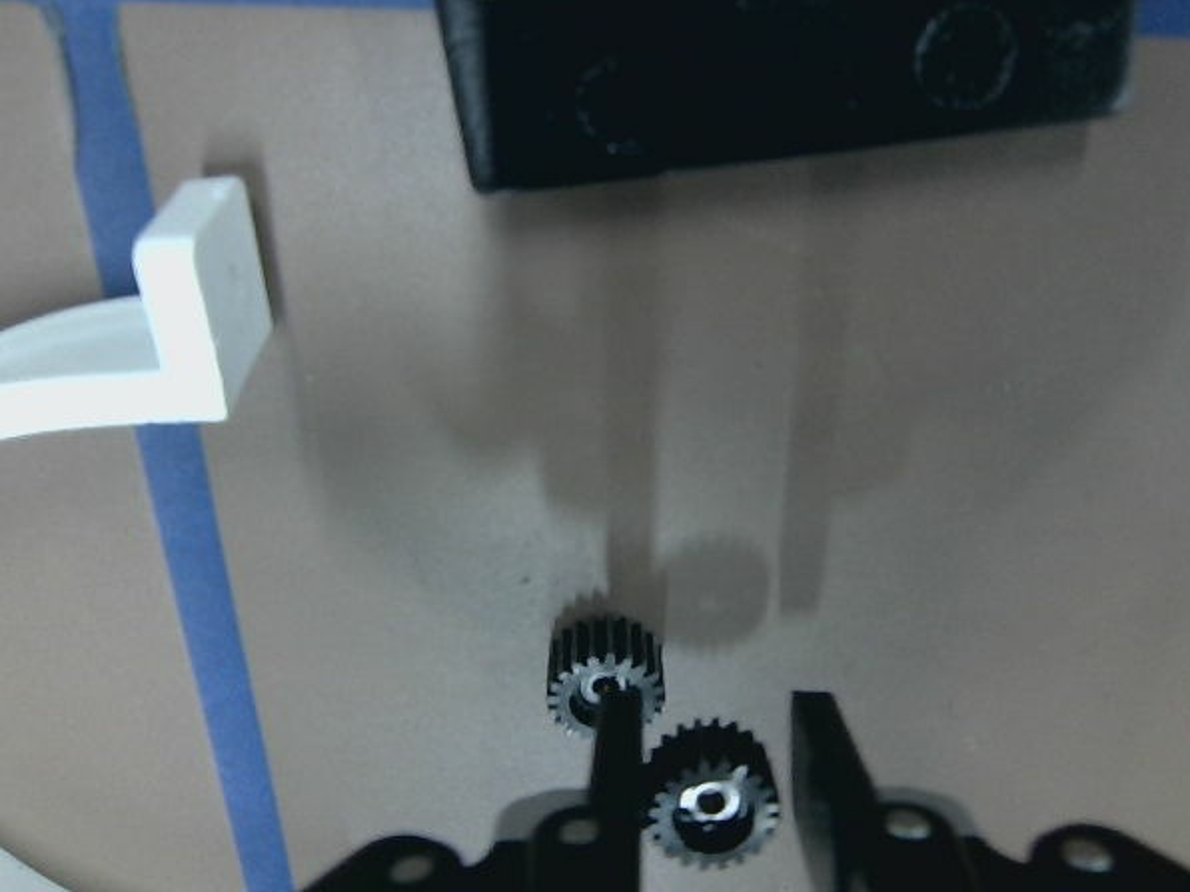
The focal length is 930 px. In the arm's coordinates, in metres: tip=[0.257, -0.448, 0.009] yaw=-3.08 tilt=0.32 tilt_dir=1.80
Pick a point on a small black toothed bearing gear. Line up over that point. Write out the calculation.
Small black toothed bearing gear: at (601, 653)
Spot straight below the gripper: (716, 748)
Error right in the picture ≈ -0.019 m
Error up in the picture ≈ 0.011 m
Picture right, in the arm's axes = (cos(yaw), sin(yaw)) = (cos(-3.08), sin(-3.08)) = (-0.998, -0.062)
Picture up, in the arm's axes = (-sin(yaw), cos(yaw)) = (0.062, -0.998)
Move = error right * picture right + error up * picture up = -0.019 * (-0.998, -0.062) + 0.011 * (0.062, -0.998) = (0.020, -0.010) m
New position = tip + move = (0.257, -0.448) + (0.020, -0.010) = (0.277, -0.458) m
Distance to move = sqrt(0.020^2 + (-0.010)^2) = 0.022 m
Lined up before moving (within 0.02 m)? 0.022 >= 0.02, so no
